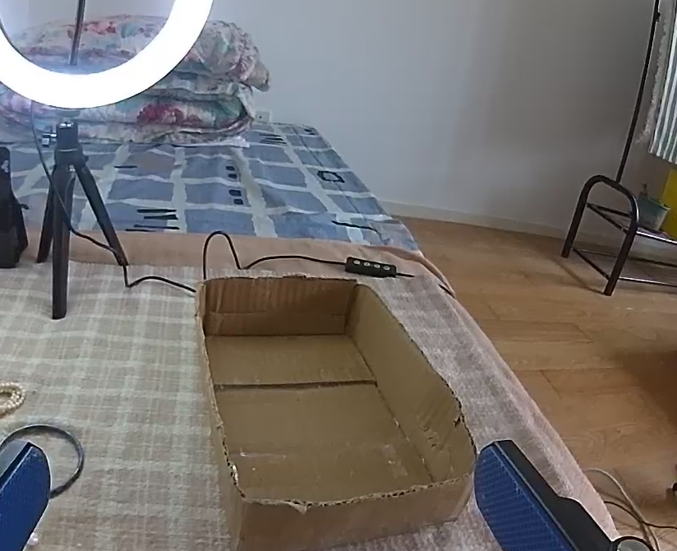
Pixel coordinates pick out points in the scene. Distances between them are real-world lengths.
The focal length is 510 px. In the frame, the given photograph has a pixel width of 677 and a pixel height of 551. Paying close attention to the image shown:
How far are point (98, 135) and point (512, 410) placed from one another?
1131 mm

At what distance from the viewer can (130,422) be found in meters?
0.362

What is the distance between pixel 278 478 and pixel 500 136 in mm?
1877

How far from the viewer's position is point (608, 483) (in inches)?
33.59

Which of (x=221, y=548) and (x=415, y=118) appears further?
(x=415, y=118)

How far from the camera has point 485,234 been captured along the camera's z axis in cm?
201.2

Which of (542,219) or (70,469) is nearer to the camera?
(70,469)

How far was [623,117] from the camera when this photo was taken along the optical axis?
199.3 centimetres

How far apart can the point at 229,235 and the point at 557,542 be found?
0.670 m

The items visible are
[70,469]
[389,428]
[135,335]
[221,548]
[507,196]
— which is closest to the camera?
[221,548]

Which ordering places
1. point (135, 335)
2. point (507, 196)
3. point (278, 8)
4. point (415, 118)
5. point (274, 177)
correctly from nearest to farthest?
1. point (135, 335)
2. point (274, 177)
3. point (278, 8)
4. point (415, 118)
5. point (507, 196)

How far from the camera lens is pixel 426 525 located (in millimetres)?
320

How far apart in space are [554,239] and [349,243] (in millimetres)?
1700

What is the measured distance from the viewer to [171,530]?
0.286m

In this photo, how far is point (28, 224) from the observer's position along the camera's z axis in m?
0.640

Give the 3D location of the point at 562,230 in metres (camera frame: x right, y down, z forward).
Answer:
(1.056, -0.214, 2.205)

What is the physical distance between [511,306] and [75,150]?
1.298 m

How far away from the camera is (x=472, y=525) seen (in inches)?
13.32

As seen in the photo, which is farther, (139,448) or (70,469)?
(139,448)

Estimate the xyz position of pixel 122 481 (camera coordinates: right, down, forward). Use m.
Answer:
(-0.148, 0.145, 0.309)

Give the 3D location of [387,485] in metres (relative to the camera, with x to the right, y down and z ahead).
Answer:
(0.040, 0.153, 0.350)

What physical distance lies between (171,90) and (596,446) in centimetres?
128.1

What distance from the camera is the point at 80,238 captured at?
2.054 ft
